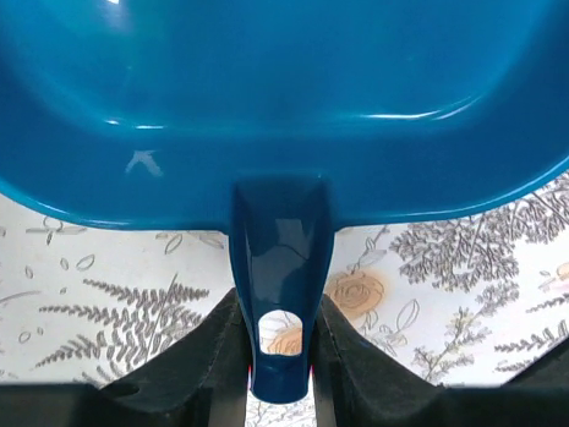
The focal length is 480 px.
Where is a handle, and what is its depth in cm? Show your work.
Location: (283, 222)
Opposite edges: (238, 289), (322, 289)
Size in pixels = 322 − 238 = 84 px
Actual size ≈ 1.9 cm
Depth = focal length × actual size ÷ size in pixels = 480 × 1.9 ÷ 84 = 10.9 cm
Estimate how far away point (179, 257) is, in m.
0.183
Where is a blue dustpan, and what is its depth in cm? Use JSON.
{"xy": [272, 96], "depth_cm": 9.9}
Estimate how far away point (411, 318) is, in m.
0.216
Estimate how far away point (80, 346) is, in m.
0.218
